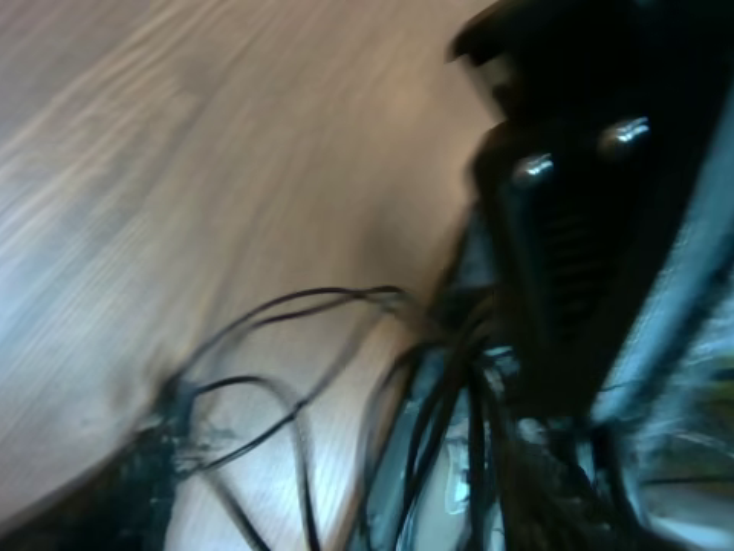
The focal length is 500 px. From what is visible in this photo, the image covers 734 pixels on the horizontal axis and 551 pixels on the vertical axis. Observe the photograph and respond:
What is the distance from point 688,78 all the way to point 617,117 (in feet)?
0.047

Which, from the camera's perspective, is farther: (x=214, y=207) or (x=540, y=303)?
(x=214, y=207)

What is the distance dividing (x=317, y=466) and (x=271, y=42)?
386 millimetres

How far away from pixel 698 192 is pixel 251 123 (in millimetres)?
398

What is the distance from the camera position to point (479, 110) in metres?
0.643

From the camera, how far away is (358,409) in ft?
1.458

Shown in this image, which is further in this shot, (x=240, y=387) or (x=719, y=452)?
(x=719, y=452)

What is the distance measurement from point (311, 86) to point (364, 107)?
0.065 m

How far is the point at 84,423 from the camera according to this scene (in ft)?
1.032

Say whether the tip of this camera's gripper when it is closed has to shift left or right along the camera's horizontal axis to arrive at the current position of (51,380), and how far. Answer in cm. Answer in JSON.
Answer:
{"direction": "left", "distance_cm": 19.7}

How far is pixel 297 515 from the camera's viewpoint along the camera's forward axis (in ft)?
1.280

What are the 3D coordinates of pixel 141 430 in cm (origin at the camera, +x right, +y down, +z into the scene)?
(-15.5, 10.7, 33.4)

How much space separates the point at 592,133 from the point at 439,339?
0.389 meters

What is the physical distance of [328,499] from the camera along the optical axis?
409 mm

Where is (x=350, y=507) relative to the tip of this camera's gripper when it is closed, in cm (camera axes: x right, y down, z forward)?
(-0.9, 16.3, 32.6)

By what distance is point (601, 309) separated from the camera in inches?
3.66

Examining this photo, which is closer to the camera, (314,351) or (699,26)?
(699,26)

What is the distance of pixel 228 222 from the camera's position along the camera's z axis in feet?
1.325

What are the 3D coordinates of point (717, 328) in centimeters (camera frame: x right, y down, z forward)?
(6.5, 1.0, 9.5)

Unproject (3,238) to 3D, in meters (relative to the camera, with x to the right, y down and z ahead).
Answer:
(-0.233, -0.024, 0.307)

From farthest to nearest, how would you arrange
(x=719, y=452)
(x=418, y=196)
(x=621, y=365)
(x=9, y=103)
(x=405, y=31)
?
(x=719, y=452) > (x=405, y=31) > (x=418, y=196) > (x=9, y=103) > (x=621, y=365)

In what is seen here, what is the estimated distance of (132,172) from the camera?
0.364 m

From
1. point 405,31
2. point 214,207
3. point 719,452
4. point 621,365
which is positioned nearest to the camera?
point 621,365

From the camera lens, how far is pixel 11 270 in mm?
306

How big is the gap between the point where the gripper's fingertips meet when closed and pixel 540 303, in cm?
5.0

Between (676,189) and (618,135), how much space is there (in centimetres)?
1.9

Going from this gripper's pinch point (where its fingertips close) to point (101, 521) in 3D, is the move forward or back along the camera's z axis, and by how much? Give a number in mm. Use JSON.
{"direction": "back", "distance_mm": 29}
